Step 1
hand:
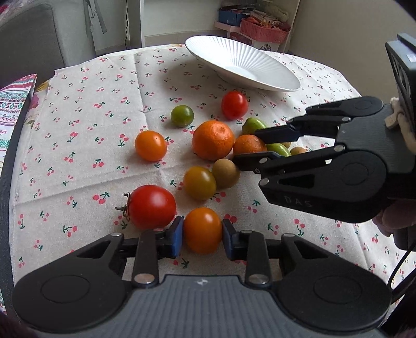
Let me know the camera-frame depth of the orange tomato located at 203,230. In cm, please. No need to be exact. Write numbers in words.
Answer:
thirteen centimetres
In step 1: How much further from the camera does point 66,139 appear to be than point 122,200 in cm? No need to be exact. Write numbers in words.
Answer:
three centimetres
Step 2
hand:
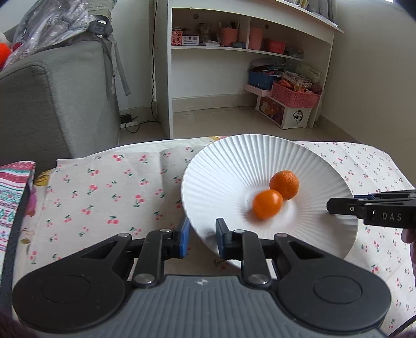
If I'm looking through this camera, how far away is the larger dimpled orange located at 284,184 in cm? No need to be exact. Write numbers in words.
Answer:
twenty-one centimetres
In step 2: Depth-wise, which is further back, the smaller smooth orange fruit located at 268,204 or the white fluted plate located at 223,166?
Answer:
the white fluted plate
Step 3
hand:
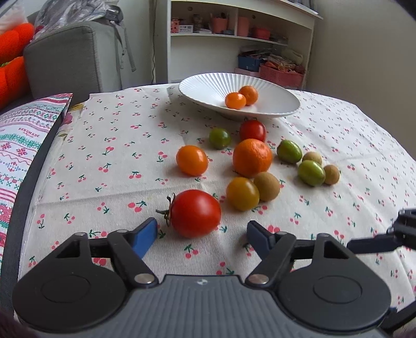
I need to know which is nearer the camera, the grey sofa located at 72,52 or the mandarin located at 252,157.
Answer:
the mandarin
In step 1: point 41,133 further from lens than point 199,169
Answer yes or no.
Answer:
yes
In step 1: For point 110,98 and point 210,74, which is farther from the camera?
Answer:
point 210,74
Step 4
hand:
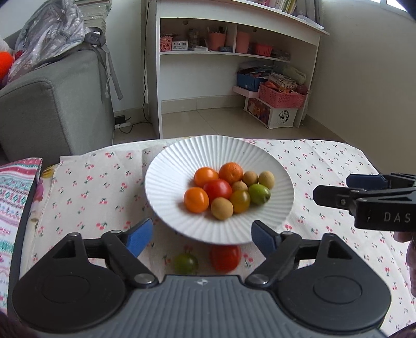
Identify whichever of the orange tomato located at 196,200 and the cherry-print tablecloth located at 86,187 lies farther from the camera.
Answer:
the cherry-print tablecloth
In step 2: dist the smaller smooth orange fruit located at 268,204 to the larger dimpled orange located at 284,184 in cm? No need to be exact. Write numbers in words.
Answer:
four centimetres
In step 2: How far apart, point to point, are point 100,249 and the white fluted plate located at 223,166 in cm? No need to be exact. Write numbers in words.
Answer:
eighteen centimetres
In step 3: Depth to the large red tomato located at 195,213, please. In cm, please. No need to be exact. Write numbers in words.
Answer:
fourteen centimetres
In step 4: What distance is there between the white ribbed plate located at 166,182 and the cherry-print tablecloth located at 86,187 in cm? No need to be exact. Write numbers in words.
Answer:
fifteen centimetres
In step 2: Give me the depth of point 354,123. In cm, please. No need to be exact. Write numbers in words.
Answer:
eighty-seven centimetres
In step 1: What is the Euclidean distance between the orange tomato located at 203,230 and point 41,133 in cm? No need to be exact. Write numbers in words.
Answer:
twenty-six centimetres
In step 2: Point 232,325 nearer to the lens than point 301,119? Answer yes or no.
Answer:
yes
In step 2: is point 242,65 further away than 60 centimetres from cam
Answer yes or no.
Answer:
yes
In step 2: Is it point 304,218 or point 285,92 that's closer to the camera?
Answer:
point 304,218
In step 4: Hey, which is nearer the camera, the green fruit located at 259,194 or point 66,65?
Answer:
the green fruit located at 259,194
